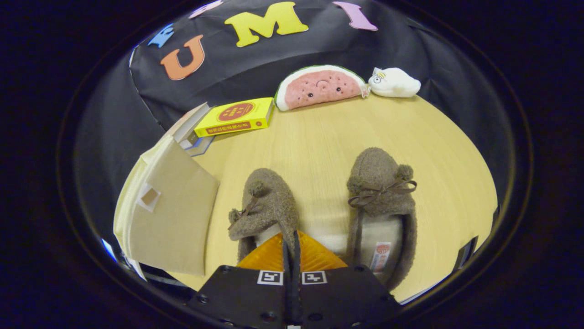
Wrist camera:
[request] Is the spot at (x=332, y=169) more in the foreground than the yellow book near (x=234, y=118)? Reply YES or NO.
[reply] YES.
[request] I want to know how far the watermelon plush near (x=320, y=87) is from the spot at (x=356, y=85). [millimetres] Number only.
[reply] 124
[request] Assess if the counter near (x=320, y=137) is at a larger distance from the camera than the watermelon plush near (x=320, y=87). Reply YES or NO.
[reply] NO.
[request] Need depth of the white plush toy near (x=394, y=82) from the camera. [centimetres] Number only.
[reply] 30.8
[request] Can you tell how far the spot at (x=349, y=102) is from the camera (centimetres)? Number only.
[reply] 42.6
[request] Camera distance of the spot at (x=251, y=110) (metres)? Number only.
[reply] 0.421
